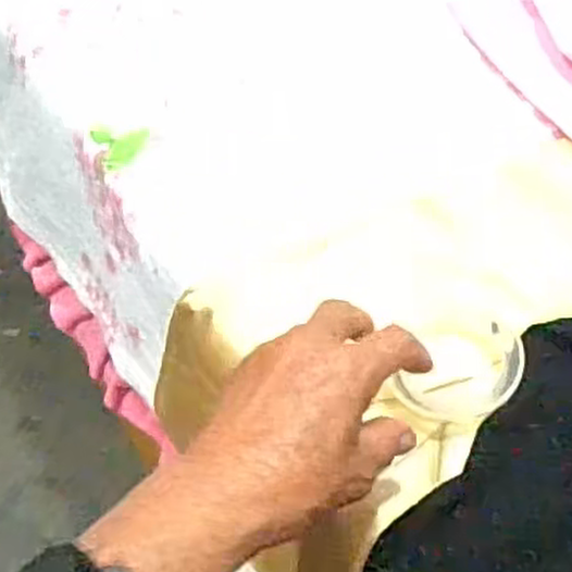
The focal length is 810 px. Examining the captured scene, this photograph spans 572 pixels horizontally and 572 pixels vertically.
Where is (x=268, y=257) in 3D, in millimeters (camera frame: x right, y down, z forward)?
(-13, -21, 569)

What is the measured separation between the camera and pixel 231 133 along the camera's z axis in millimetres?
636

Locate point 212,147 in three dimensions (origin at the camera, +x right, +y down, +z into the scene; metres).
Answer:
(-0.057, -0.109, 0.627)

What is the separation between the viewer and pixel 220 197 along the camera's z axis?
60.2cm

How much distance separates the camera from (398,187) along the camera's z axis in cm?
60.8

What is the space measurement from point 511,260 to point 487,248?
0.02m

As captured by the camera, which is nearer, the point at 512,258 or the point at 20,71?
the point at 512,258

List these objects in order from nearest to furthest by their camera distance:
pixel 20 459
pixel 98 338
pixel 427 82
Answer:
pixel 427 82 < pixel 98 338 < pixel 20 459

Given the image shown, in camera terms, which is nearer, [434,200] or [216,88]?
[434,200]

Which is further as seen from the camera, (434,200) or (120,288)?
(120,288)

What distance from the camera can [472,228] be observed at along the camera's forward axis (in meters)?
0.58

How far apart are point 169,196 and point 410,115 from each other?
0.669 ft

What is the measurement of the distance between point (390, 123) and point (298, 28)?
5.83 inches

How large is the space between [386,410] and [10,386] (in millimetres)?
729

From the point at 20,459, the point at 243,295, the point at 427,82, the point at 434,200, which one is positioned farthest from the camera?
the point at 20,459

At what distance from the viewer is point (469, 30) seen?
2.354 feet

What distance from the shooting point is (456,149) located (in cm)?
61.9

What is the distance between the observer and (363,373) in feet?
1.24

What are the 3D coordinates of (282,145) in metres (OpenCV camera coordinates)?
(-0.003, -0.111, 0.633)

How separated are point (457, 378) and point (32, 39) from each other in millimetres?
494

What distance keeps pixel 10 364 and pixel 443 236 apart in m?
0.72

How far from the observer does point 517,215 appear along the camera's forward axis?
57.8cm

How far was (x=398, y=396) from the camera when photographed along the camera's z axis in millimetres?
480
